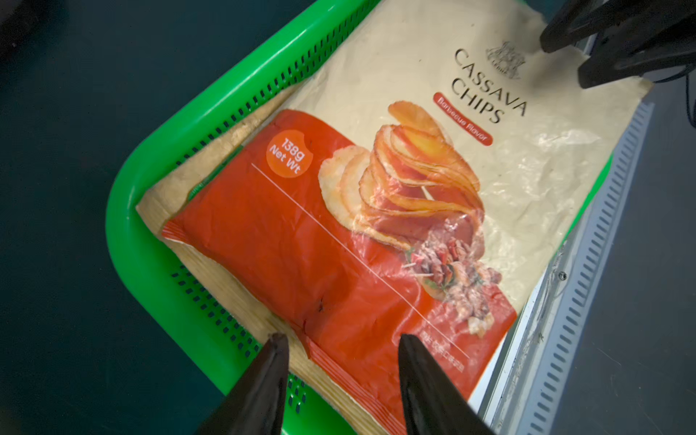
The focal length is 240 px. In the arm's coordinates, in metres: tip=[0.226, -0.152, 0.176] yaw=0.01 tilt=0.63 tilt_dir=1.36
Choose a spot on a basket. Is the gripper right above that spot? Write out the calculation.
Basket: at (216, 342)
Spot straight below the gripper: (333, 320)
Offset right in the picture ~ -0.072 m
Offset up in the picture ~ -0.018 m
Picture right, in the arm's axes = (cos(yaw), sin(yaw)) = (cos(0.01), sin(0.01)) = (1.000, 0.010)
Picture up, in the arm's axes = (-sin(yaw), cos(yaw)) = (-0.010, 1.000)
Move = offset right * picture right + offset up * picture up = -0.072 * (1.000, 0.010) + (-0.018) * (-0.010, 1.000) = (-0.072, -0.019) m
Target = tip + move = (0.226, -0.152) + (-0.072, -0.019) = (0.154, -0.171) m
Length of the move = sqrt((-0.072)**2 + (-0.019)**2) = 0.074 m
Lined up (within 0.02 m)? 0.074 >= 0.02, so no
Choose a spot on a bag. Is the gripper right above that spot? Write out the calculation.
Bag: at (388, 216)
Spot straight below the gripper: (333, 320)
Offset right in the picture ~ 0.032 m
Offset up in the picture ~ 0.054 m
Picture right, in the arm's axes = (cos(yaw), sin(yaw)) = (cos(0.01), sin(0.01)) = (1.000, 0.010)
Picture up, in the arm's axes = (-sin(yaw), cos(yaw)) = (-0.010, 1.000)
Move = offset right * picture right + offset up * picture up = 0.032 * (1.000, 0.010) + 0.054 * (-0.010, 1.000) = (0.031, 0.054) m
Target = tip + move = (0.226, -0.152) + (0.031, 0.054) = (0.257, -0.098) m
Length of the move = sqrt(0.031**2 + 0.054**2) = 0.062 m
Lined up (within 0.02 m)? 0.062 >= 0.02, so no
